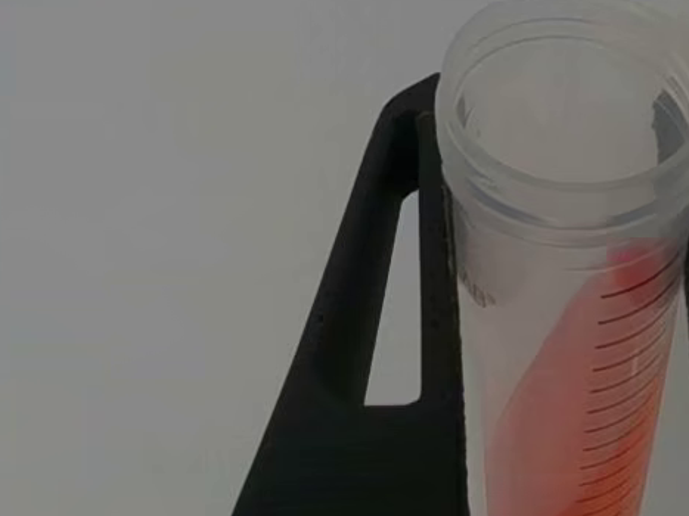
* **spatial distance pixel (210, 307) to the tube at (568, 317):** 26 cm
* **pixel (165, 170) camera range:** 37 cm
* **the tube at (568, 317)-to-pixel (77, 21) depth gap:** 27 cm
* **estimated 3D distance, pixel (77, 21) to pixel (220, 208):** 9 cm
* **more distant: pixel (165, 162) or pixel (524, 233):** Pixel (165, 162)
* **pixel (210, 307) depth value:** 36 cm
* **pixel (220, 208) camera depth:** 37 cm
